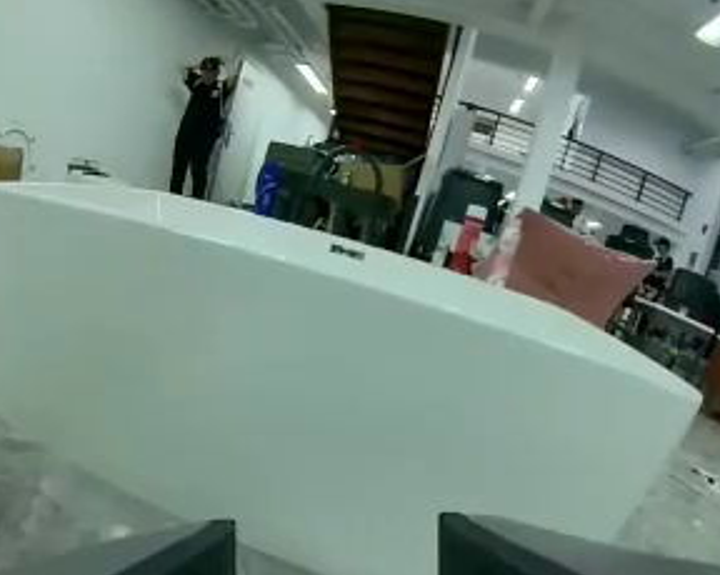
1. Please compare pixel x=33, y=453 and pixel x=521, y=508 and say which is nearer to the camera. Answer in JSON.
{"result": "pixel x=521, y=508"}
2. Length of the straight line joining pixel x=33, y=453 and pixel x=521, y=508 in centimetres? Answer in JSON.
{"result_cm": 99.4}
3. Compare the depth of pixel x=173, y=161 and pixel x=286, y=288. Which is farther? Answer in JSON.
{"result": "pixel x=173, y=161"}
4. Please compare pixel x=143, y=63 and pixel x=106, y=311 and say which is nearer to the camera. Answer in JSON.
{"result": "pixel x=106, y=311"}
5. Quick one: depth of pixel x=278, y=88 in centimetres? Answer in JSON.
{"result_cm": 484.3}
